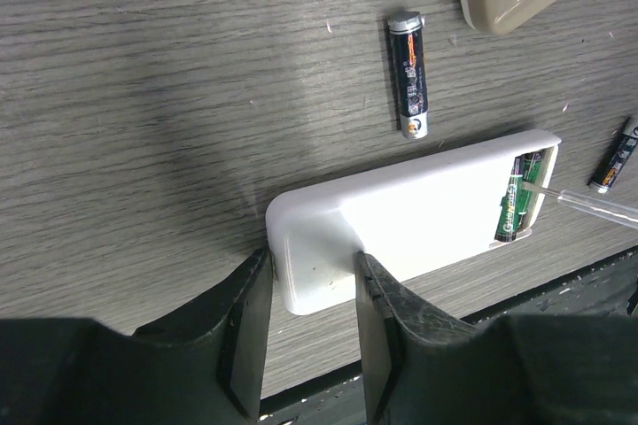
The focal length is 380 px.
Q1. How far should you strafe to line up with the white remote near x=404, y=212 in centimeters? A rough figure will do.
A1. 4 cm right to line up with the white remote near x=404, y=212.

